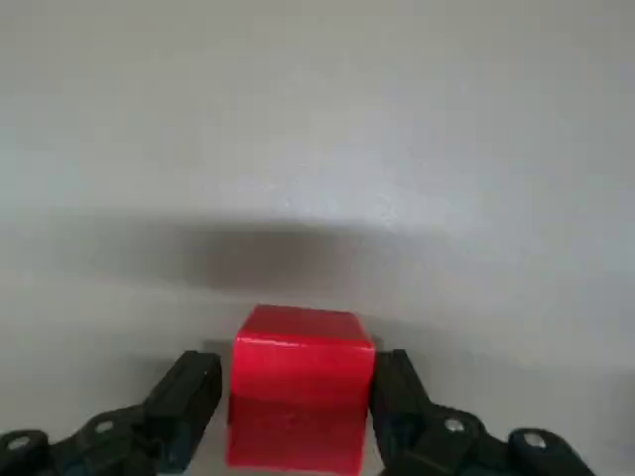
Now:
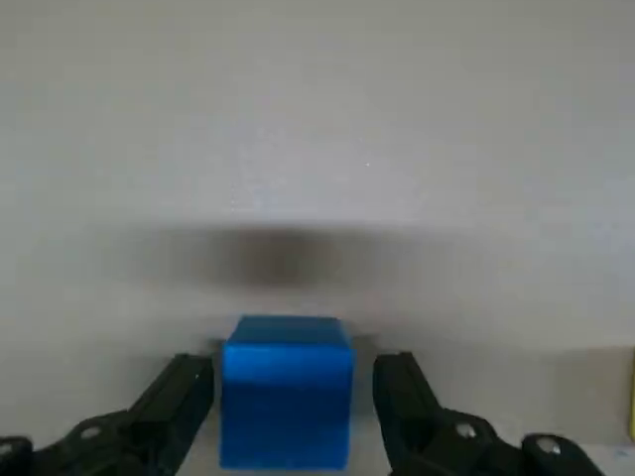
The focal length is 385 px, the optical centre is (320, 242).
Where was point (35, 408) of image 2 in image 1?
hidden
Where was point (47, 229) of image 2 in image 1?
[557, 280]
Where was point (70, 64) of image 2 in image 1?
[597, 121]
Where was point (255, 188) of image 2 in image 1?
out of view
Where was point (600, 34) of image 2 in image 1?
out of view
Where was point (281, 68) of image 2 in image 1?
out of view
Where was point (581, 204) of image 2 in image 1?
out of view
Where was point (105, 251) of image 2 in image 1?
[609, 304]
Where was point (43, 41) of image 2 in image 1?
[575, 97]
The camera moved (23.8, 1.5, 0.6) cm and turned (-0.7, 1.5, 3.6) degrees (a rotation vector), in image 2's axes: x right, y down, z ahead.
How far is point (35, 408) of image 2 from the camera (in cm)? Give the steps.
In image 1: hidden, so can't triangulate
Depth ≈ 18.3 cm
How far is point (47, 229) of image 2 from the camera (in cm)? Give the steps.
In image 1: (557, 280)
Lens distortion: small
With the camera's turn undone = (557, 280) rotated by (0.7, -1.5, -3.6) degrees = (545, 260)
Disparity in x = 545 − 47 = 498 px
Pixels from centre = 545 − 320 = 225 px
Depth = (focal length × move right − pixels from centre × move ahead) ÷ disparity = (385 × 23.8 − 225 × 0.6) ÷ 498 = (9163 − 135) ÷ 498 = 9028 ÷ 498 = 18.1 cm
